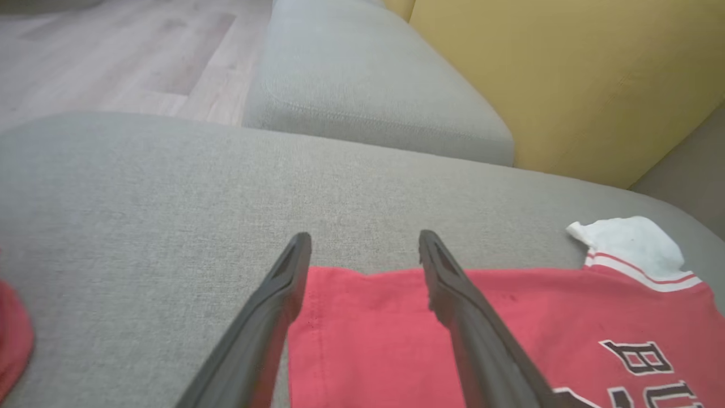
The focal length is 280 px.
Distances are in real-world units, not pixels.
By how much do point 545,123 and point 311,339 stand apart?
66.4cm

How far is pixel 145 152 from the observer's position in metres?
0.243

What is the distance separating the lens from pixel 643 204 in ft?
1.481

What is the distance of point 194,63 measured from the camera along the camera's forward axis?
1.175 metres

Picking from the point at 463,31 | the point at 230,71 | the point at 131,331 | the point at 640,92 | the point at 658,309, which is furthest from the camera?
the point at 230,71

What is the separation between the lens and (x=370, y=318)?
176 millimetres

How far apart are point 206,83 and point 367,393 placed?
129.4cm

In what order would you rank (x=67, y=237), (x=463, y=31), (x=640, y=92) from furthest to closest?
(x=463, y=31)
(x=640, y=92)
(x=67, y=237)

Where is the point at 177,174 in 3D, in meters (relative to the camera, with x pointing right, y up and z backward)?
(-0.157, 0.036, -0.232)

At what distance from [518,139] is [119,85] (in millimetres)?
1286

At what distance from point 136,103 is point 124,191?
0.954 meters

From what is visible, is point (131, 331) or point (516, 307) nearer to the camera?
point (131, 331)

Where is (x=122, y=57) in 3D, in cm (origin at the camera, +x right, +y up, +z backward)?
(-97.1, 64.4, -106.5)

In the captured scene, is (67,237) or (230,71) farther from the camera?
(230,71)

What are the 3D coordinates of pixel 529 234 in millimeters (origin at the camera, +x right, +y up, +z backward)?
(170, -19, -281)

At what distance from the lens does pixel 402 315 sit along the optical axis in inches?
7.16

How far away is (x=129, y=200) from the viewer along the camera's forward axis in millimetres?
201

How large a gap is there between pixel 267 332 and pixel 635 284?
1.070 ft

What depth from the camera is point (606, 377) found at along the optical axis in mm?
184

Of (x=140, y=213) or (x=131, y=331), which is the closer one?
(x=131, y=331)

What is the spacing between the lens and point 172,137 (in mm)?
270

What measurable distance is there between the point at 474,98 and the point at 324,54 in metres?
0.352

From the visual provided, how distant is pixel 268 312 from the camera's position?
7.1 cm
